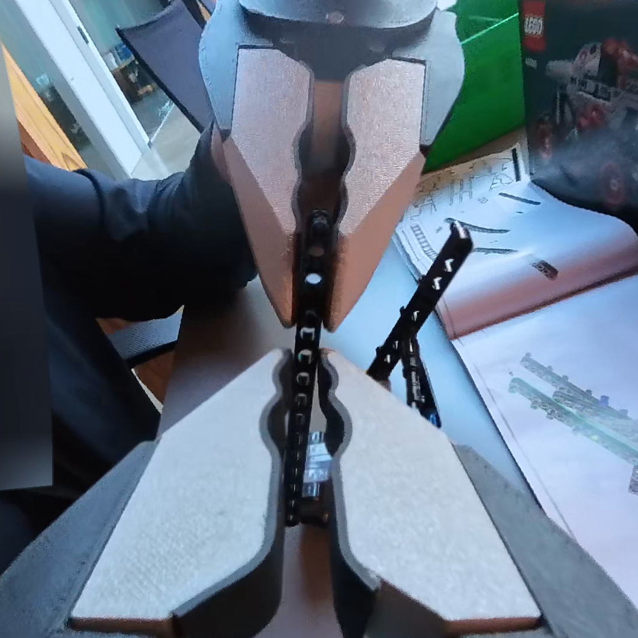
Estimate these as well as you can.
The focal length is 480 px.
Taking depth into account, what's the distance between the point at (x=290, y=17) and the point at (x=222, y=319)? ~0.318m
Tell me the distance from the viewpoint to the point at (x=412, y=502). About 0.078m from the camera.
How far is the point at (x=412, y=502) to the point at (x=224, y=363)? About 0.351m.
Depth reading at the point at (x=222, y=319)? About 0.472m from the camera.
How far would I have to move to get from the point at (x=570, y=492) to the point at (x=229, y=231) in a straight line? Looks like 0.316m.
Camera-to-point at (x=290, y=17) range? Roughly 0.185m from the viewpoint.
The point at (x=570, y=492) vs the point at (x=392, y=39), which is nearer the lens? The point at (x=392, y=39) sits closer.
